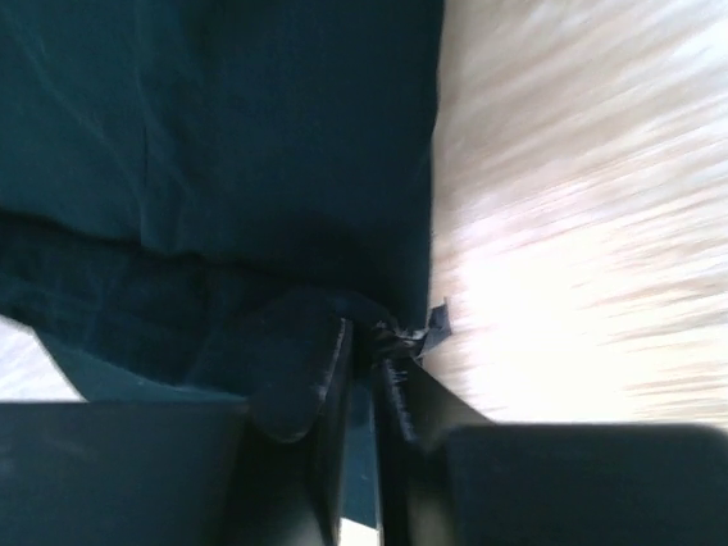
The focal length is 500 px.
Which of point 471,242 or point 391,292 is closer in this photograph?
point 471,242

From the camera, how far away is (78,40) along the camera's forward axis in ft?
0.599

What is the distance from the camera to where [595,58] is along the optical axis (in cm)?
11.8

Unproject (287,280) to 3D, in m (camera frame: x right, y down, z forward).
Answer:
(-0.031, 0.003, 0.204)

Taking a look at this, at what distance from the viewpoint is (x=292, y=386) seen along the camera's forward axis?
0.305ft

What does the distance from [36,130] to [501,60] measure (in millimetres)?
211

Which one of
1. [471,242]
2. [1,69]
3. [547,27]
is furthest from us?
[1,69]

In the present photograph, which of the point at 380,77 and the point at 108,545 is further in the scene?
the point at 380,77

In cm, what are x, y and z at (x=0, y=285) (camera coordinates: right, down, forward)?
(-18.5, 0.6, 25.4)

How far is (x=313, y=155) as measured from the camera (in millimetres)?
168

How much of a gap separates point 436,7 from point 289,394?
99 mm

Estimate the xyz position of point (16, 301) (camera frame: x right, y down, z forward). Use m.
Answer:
(-0.176, 0.015, 0.253)

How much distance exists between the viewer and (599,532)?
30 millimetres

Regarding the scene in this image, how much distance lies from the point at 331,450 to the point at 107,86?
17.0 centimetres

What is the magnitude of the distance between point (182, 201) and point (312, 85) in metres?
0.083

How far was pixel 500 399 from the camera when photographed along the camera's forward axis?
0.212 metres

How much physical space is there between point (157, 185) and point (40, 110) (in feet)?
0.227

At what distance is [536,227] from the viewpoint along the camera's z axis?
0.504 feet

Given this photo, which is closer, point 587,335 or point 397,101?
point 397,101

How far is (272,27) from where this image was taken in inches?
5.65

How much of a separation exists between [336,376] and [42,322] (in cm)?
21.3

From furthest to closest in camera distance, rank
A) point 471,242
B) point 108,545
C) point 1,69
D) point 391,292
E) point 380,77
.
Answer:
1. point 1,69
2. point 391,292
3. point 471,242
4. point 380,77
5. point 108,545

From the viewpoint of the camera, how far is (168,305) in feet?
0.736
